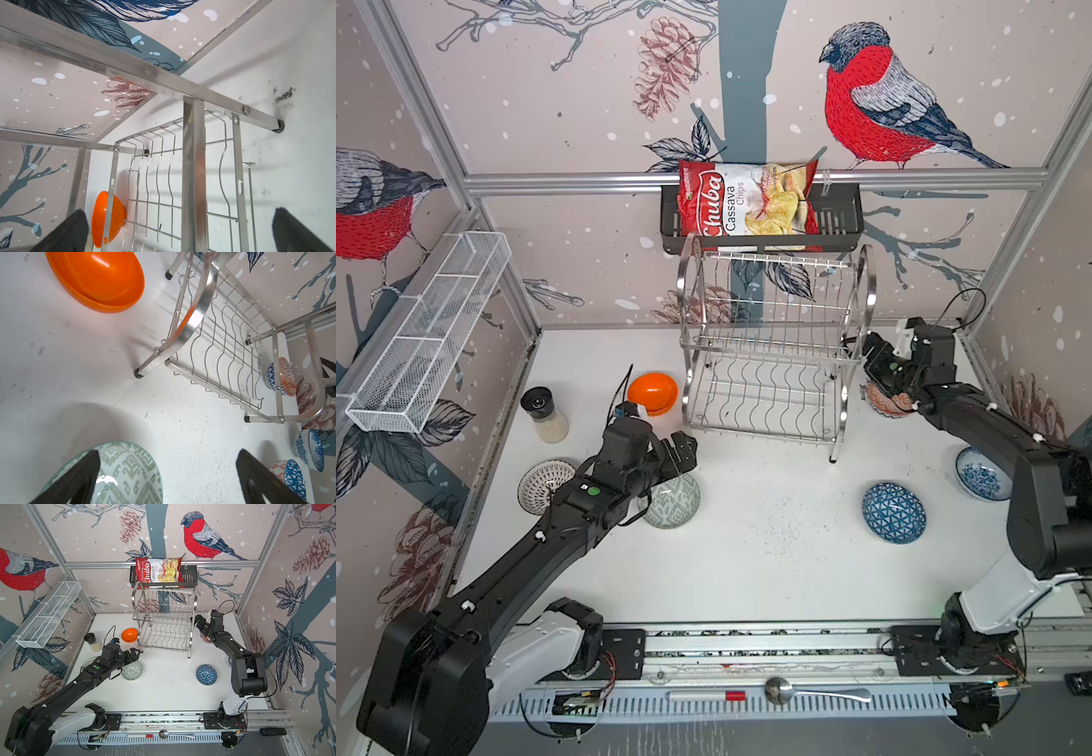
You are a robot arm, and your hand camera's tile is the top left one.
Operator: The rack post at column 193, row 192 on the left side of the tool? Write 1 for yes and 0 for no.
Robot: 0
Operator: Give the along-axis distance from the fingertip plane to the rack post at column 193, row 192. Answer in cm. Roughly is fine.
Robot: 3cm
